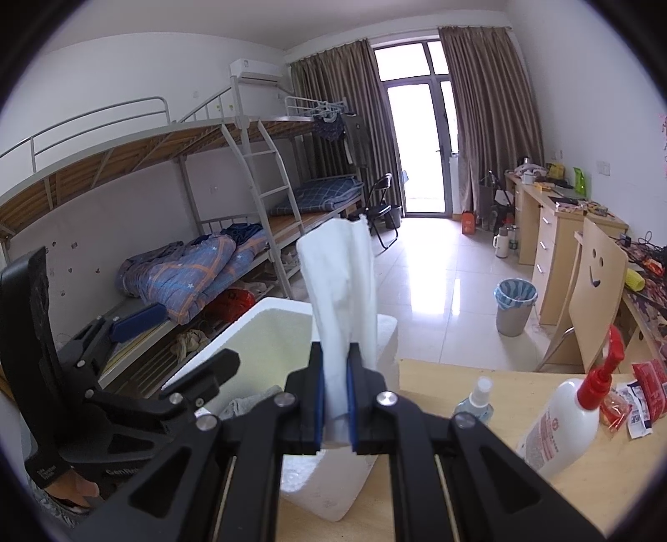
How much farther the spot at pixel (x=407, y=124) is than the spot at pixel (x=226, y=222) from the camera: 0.55 metres.
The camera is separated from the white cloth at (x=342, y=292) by 0.12 metres.
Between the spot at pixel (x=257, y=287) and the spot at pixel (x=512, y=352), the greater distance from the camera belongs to the spot at pixel (x=257, y=287).
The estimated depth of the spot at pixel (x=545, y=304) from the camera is 1.13 metres.
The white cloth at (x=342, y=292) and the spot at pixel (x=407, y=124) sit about 3.57 metres from each other.
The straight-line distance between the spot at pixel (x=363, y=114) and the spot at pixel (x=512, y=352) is 3.17 metres.
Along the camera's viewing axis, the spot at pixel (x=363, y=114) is 2.81 metres out.
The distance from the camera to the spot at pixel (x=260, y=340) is 0.28 metres.
